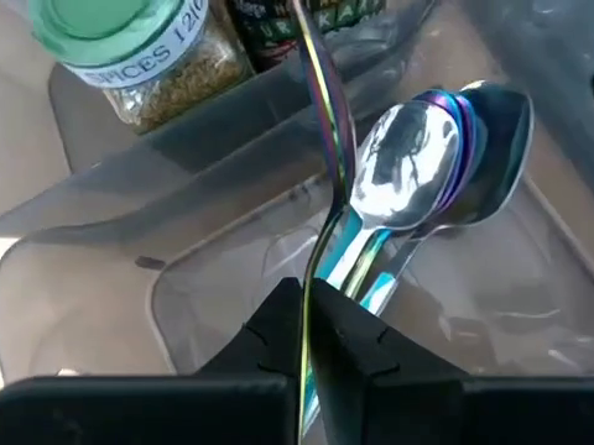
### Please identify which of the spoons near 423,147 and the surface at 326,188 is nearest the camera.
the spoons near 423,147

### Which one is less deep in the scene, the surface at 47,305 or the surface at 457,287?
the surface at 457,287

### Measure how much further back the surface at 41,365 is relative to the surface at 593,282.
~0.03 m

### What's the depth to the surface at 490,187?
~0.15 m

